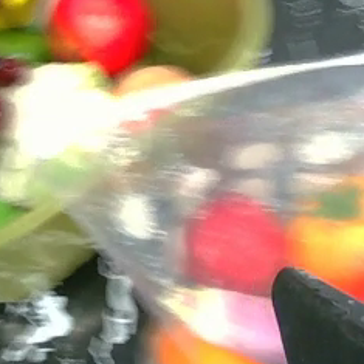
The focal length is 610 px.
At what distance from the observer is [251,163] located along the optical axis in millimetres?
350

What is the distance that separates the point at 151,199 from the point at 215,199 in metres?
0.046

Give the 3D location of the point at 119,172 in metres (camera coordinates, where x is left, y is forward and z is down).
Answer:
(0.032, 0.309, -0.005)

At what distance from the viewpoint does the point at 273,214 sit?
35.8cm

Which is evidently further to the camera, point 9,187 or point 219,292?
point 9,187

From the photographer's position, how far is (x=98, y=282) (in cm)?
45.2

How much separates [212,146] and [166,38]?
0.174 m

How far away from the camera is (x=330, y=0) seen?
600 mm

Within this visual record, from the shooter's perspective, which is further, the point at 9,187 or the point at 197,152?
the point at 9,187

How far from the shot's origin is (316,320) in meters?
0.128

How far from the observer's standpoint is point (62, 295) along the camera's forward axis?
17.54 inches

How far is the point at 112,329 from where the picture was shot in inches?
17.20

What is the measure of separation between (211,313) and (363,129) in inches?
5.25

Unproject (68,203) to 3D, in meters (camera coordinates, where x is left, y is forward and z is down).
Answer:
(0.056, 0.295, 0.011)

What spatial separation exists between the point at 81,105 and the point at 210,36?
10.2cm

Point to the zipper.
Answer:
[355,62]

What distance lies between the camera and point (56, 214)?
0.973 ft

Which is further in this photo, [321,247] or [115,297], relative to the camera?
[115,297]
